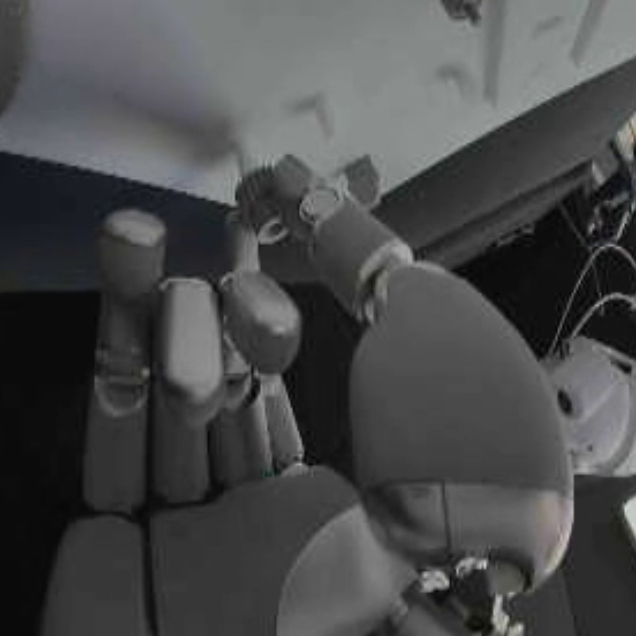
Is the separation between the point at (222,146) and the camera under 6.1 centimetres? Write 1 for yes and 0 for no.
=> 0
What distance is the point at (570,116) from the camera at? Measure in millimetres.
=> 233 millimetres
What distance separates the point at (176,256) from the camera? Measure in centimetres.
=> 22.0 centimetres
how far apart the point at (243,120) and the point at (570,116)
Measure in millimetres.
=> 333 millimetres
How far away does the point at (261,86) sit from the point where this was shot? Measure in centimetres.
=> 10.3 centimetres
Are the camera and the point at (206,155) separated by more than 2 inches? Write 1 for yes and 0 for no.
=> 1
